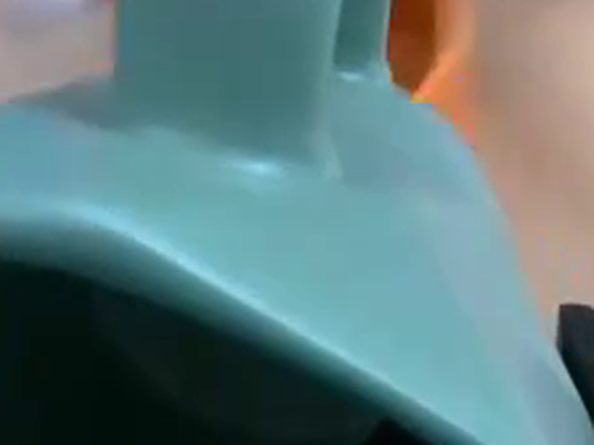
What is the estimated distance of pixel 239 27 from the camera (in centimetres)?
7.5

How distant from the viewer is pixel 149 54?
77 millimetres

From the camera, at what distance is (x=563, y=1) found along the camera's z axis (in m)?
0.309

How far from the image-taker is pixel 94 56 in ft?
1.370

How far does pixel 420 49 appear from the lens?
0.230 metres

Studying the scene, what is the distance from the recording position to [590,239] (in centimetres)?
28.7

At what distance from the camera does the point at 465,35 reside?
0.218 metres

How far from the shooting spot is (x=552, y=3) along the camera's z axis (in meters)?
0.311

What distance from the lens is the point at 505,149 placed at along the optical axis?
0.996ft
